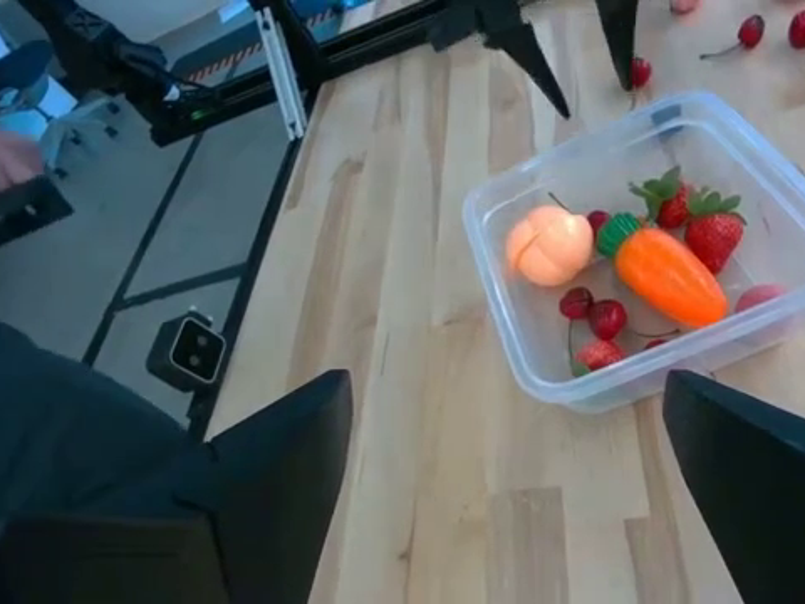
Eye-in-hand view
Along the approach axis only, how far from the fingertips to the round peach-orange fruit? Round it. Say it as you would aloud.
Twenty-three centimetres

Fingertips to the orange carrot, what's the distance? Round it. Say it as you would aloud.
Twenty-two centimetres

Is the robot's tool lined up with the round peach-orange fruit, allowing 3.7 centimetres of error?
No

